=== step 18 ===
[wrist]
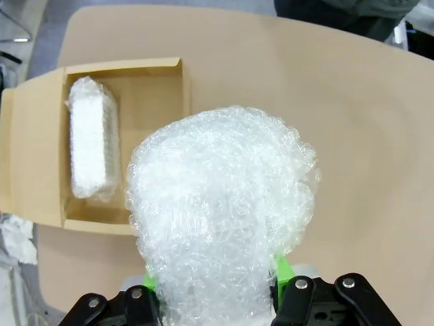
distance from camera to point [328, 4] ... 22.4 inches
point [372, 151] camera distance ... 18.2 inches
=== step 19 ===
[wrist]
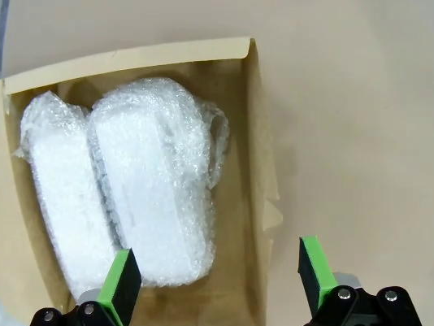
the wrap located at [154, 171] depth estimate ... 7.6 inches
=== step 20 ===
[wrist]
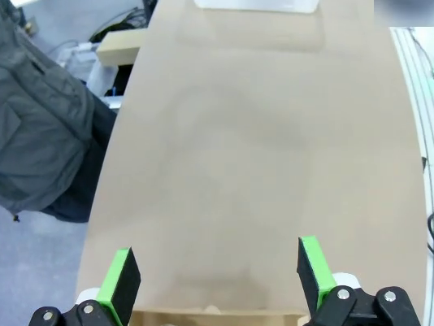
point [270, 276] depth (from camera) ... 16.7 inches
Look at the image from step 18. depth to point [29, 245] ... 53.7 inches
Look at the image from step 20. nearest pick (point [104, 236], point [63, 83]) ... point [104, 236]
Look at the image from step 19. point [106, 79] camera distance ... 10.0 inches
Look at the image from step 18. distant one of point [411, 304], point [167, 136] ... point [411, 304]
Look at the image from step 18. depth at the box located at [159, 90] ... 18.5 inches
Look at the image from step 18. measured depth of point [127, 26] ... 18.8 inches
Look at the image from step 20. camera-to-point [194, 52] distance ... 23.9 inches
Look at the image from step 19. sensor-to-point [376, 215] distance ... 11.3 inches
